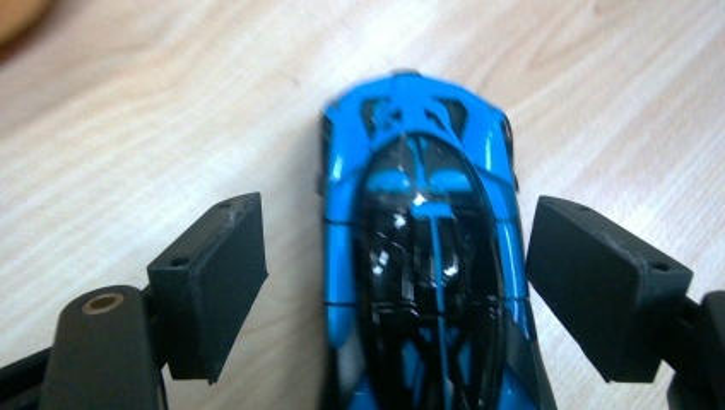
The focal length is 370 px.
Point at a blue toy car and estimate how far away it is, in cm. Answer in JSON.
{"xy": [431, 328], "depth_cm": 10.1}
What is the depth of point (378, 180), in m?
0.116
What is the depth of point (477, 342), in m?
0.100
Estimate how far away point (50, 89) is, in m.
0.154
